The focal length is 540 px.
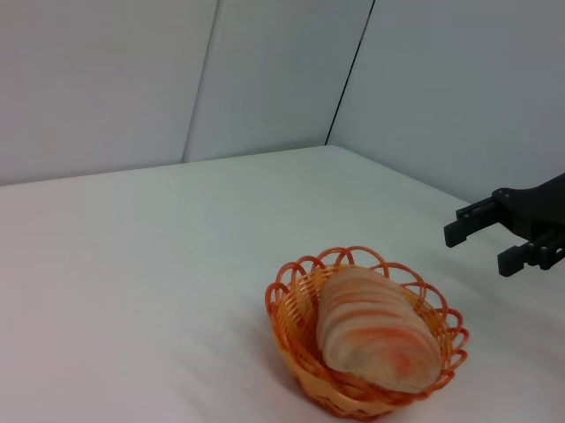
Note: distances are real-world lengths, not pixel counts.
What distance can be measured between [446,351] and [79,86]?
36.4 cm

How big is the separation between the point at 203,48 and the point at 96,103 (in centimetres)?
13.7

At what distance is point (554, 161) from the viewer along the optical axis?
764mm

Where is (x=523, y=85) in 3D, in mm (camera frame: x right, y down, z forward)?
(344, -181, 758)

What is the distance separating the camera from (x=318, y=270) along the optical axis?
1.266 feet

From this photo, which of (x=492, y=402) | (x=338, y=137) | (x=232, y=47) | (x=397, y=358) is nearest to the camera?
(x=397, y=358)

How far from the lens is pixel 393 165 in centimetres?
88.8

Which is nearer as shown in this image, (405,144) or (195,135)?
(195,135)

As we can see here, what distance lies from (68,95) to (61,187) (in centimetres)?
8.2

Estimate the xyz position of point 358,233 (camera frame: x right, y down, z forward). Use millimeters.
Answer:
(91, 21, 596)

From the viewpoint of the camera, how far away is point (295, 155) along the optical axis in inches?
31.86

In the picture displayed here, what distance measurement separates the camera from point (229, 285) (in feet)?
1.36

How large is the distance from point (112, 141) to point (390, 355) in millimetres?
355

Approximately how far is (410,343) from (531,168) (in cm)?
58.0

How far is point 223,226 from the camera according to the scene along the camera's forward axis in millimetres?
510

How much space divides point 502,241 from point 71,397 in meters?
0.60

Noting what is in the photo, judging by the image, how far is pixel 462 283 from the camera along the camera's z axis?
0.55 meters

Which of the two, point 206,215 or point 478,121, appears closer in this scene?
point 206,215

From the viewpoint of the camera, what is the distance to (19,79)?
42.2cm

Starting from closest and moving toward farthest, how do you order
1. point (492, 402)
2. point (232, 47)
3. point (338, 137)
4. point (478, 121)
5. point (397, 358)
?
point (397, 358) → point (492, 402) → point (232, 47) → point (478, 121) → point (338, 137)

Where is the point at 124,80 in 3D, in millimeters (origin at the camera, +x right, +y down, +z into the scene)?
(-141, -125, 504)

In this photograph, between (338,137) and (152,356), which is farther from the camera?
(338,137)

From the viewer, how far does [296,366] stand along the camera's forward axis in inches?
12.32
